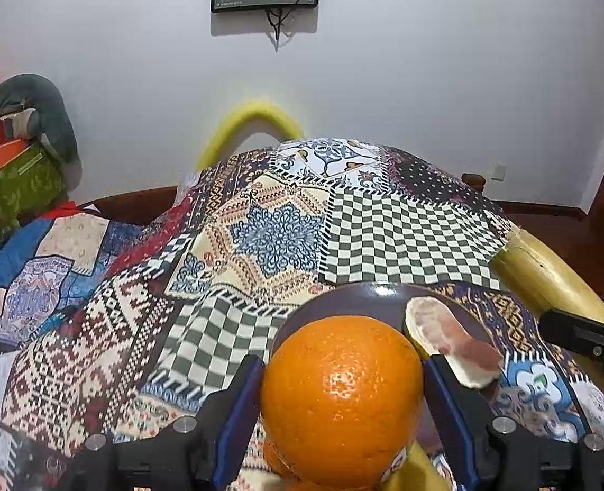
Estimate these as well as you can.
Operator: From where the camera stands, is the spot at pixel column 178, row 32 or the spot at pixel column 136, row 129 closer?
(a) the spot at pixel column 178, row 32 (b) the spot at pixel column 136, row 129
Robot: a
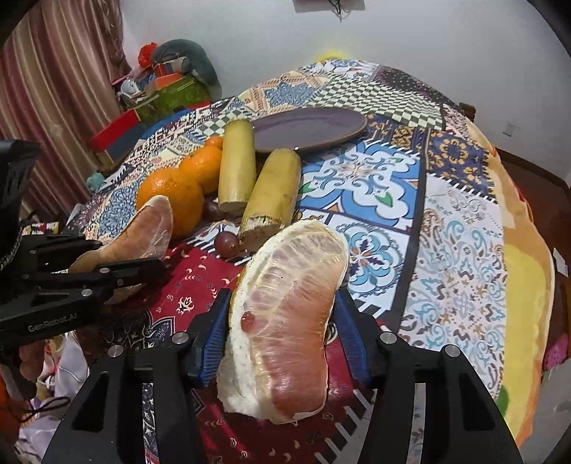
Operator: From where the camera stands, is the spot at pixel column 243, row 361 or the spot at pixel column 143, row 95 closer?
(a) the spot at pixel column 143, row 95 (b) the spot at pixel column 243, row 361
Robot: b
